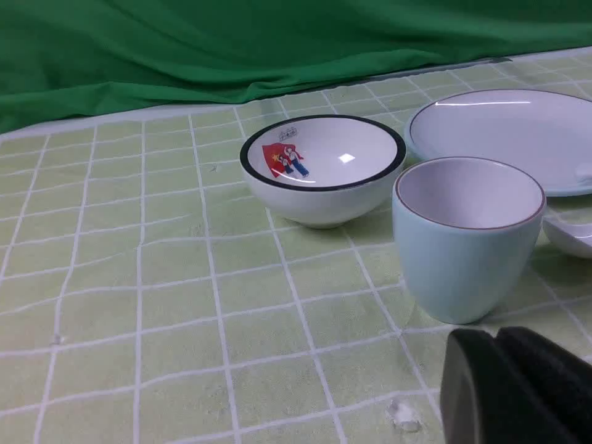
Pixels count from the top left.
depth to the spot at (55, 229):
0.422 metres.
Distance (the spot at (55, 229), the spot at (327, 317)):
0.231 metres.
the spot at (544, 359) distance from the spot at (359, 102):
0.499 metres.
